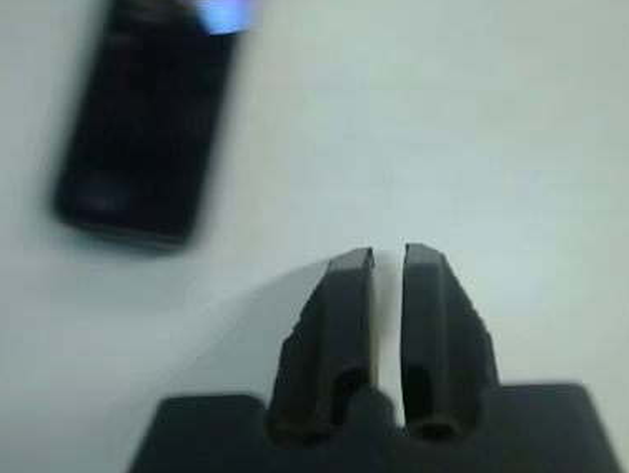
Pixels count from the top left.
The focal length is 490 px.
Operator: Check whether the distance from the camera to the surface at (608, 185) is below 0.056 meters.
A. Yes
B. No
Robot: B
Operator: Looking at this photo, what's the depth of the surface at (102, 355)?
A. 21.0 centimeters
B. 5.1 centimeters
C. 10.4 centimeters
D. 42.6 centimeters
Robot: C
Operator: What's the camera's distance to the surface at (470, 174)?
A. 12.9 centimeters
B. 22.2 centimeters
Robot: A
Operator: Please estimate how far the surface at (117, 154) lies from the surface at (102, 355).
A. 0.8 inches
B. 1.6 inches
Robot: B
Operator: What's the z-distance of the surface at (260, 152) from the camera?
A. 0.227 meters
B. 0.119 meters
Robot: B
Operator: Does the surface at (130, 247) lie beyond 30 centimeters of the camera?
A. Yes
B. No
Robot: B
